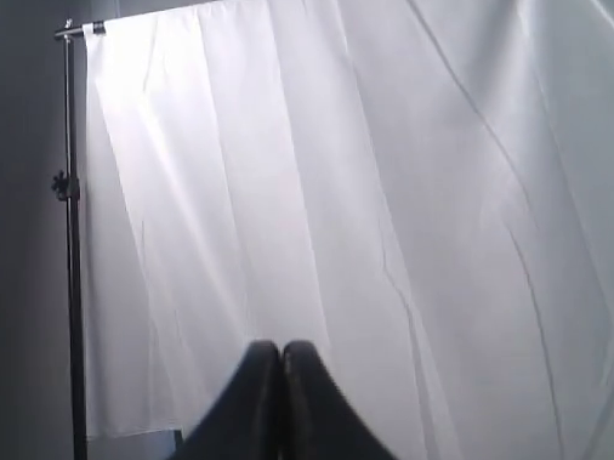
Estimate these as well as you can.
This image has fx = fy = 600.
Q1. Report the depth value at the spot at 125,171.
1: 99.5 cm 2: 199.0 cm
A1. 1

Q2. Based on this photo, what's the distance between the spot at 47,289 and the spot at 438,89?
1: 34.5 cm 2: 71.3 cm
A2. 2

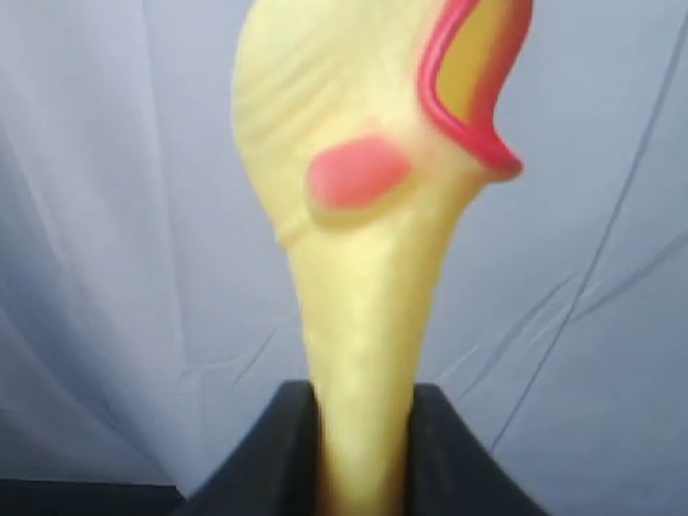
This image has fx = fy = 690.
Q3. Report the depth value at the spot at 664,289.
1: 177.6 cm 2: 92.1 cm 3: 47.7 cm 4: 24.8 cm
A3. 3

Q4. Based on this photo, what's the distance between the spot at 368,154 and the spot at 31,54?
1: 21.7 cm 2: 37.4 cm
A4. 2

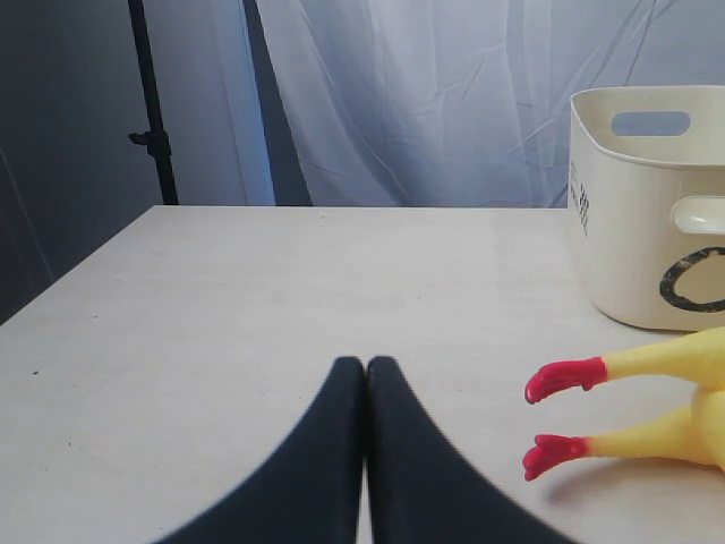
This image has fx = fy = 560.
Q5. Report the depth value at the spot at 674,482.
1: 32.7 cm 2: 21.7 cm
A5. 1

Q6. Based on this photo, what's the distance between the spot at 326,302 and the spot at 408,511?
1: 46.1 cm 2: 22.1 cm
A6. 1

